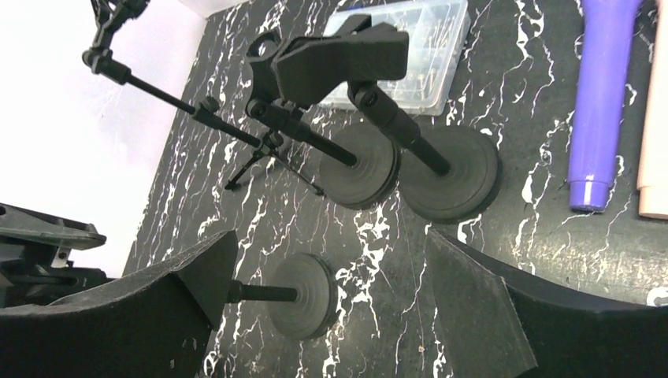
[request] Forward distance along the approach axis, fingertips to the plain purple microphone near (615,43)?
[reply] About 19.5 centimeters.
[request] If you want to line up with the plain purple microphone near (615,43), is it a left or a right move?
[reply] Right.
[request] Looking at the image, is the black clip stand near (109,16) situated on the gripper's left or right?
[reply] Left.
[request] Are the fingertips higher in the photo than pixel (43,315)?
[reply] Yes.
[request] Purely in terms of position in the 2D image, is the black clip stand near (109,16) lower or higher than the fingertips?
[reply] Higher.
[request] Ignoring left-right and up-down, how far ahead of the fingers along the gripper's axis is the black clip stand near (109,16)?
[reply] About 26.5 centimeters.
